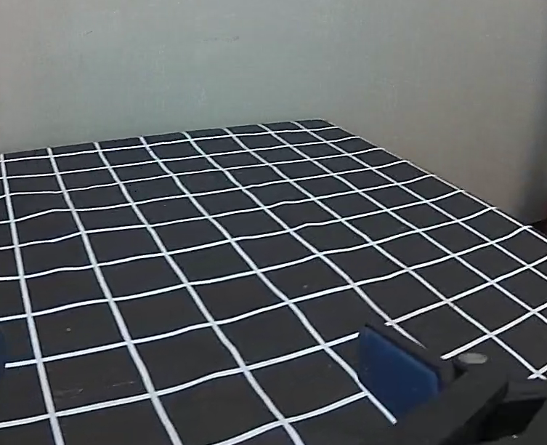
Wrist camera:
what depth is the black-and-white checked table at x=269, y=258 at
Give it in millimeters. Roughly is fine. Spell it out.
three hundred forty-one millimetres

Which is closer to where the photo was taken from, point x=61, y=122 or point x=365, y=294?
point x=365, y=294

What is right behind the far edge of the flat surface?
A plain wall

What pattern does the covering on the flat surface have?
It has white lines crossing on black to form a grid of squares.

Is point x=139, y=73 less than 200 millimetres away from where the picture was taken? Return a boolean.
false

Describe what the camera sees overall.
A wide, flat surface covered in a dark grid design stretches toward plain, pale walls that meet in a corner. Nothing is resting on the surface. Part of a black gripper with a blue pad shows at the lower right, and a bit of blue is just visible at the left edge.

